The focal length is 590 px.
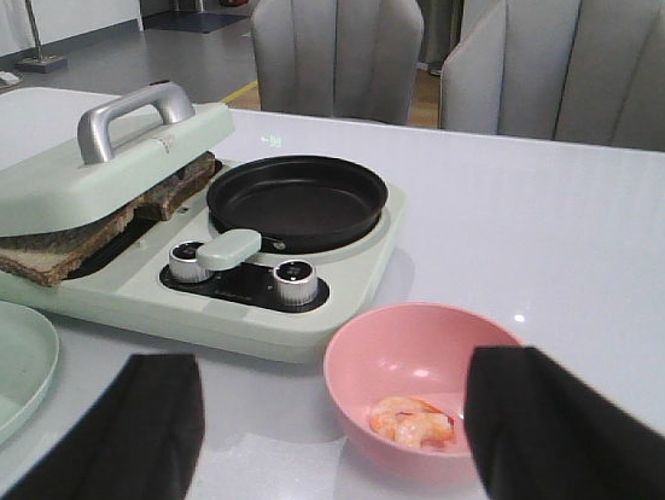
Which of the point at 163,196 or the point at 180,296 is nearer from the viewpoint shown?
the point at 180,296

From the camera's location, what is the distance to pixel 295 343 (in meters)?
0.402

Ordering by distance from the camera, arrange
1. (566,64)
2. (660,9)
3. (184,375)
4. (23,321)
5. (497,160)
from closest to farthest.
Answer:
(184,375), (23,321), (497,160), (660,9), (566,64)

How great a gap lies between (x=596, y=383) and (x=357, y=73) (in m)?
1.431

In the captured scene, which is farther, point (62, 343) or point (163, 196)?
point (163, 196)

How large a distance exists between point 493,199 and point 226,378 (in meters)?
0.393

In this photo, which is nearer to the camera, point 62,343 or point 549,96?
point 62,343

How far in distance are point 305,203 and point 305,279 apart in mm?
160

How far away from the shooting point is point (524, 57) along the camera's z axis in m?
1.224

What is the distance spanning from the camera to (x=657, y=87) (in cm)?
110.2

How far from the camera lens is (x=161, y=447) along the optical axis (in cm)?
8.1

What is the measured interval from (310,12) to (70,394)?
147.6 cm

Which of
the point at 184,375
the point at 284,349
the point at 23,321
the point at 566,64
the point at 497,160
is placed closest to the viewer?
the point at 184,375

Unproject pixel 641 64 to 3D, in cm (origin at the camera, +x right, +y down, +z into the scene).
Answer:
(58.8, -35.3, 113.0)

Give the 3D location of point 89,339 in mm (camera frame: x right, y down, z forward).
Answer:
(-194, 72, 476)

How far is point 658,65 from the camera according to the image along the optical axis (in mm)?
1100

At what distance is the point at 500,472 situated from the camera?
0.090 m

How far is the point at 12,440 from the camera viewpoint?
39.1 centimetres

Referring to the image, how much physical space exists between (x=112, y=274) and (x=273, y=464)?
0.622ft

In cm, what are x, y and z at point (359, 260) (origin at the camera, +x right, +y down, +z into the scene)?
(2.1, 0.8, 47.1)

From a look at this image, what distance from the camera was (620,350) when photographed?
470mm

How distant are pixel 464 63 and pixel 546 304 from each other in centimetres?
80.8

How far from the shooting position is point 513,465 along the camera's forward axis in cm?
8.5
